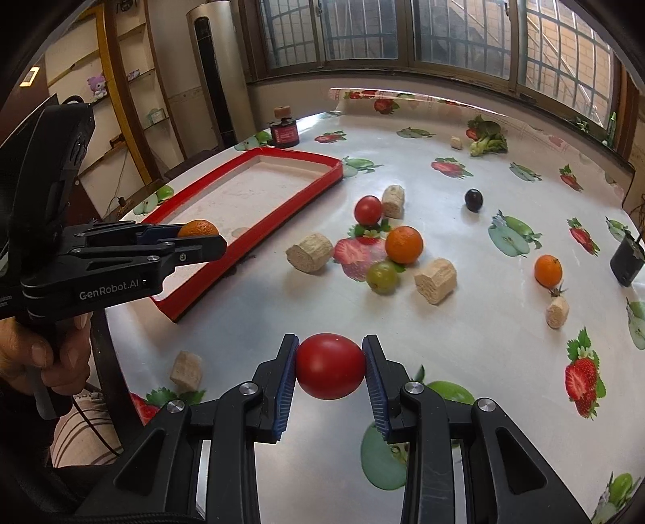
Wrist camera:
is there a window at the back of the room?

Yes, there's a wide window with bars along the back wall.

Tell me the distance from the camera to the tomato at pixel column 329, row 366. Answer in cm. Reply in plain English.

9.8 cm from the camera.

Determine whether pixel column 302, row 204 or pixel column 490, row 291 is closer to the camera. Reply in plain English.

The closer one is pixel column 490, row 291.

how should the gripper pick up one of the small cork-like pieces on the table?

Close the jaws gently on opposite sides of the piece and lift straight up so it doesn't roll or crumble.

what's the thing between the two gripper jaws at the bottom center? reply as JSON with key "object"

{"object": "red tomato"}

Estimate how far pixel column 473, row 412 lies from the tomato at pixel column 329, row 366 in the physical scene. Answer in cm. Reply in plain English.

Best guess: 5.9 cm.

What's the camera depth reading for pixel column 473, row 412 (cm)? Reply in plain English.

Depth: 6.1 cm.

